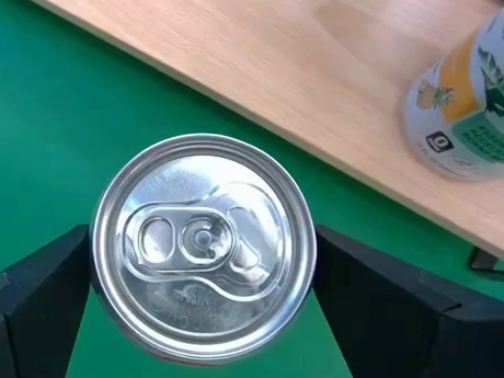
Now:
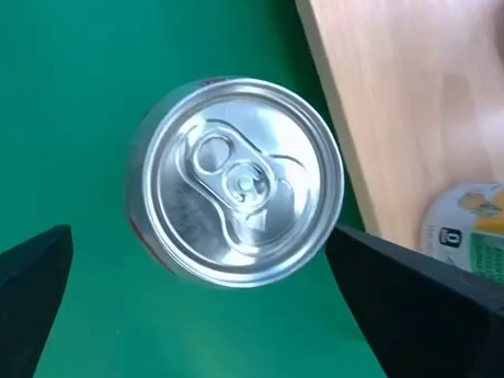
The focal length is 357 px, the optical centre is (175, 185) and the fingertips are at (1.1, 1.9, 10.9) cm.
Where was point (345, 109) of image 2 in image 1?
[247, 106]
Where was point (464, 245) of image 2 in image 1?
[455, 142]
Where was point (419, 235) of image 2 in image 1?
[415, 156]
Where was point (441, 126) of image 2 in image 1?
[350, 51]
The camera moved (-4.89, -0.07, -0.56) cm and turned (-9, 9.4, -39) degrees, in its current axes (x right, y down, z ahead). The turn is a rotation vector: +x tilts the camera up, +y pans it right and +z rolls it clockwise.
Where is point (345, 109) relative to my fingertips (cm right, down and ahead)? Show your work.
In image 1: (247, 106)
Lens distortion: small
Corrected for the turn = (247, 106) rotated by (9, -9.4, 39) degrees = (245, 98)
Disparity in x = 245 - 345 = -100 px
Pixels from centre = 245 - 175 = 70 px
Depth = (focal length * move right - pixels from centre * move ahead) / disparity = (357 * (-4.89) - 70 * (-0.56)) / (-100) = (-1745.73 - (-39.2)) / (-100) = -1706.53 / (-100) = 17.1 cm
Right of the camera = (x - centre x) * depth / focal length = (345 - 175) * 17.1 / 357 = 8.1 cm
Down from the camera = (y - centre y) * depth / focal length = (109 - 185) * 17.1 / 357 = -3.6 cm
Offset = (right, down, depth) - fingertips = (8.1, -3.6, 17.1) - (1.1, 1.9, 10.9) = (7.0, -5.5, 6.2) cm
Between the fingers? no
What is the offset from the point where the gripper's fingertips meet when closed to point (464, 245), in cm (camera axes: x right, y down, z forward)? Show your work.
In image 1: (455, 142)
Lens distortion: small
Corrected for the turn = (455, 142) rotated by (9, -9.4, 39) degrees = (359, 245)
Disparity in x = 359 - 464 = -105 px
Pixels from centre = 359 - 175 = 184 px
Depth = (focal length * move right - pixels from centre * move ahead) / disparity = (357 * (-4.89) - 184 * (-0.56)) / (-105) = (-1745.73 - (-103.04)) / (-105) = -1642.69 / (-105) = 15.6 cm
Right of the camera ~ 12.8 cm
Down from the camera ~ 2.7 cm
Offset = (right, down, depth) - fingertips = (12.8, 2.7, 15.6) - (1.1, 1.9, 10.9) = (11.7, 0.8, 4.7) cm
Between the fingers? no
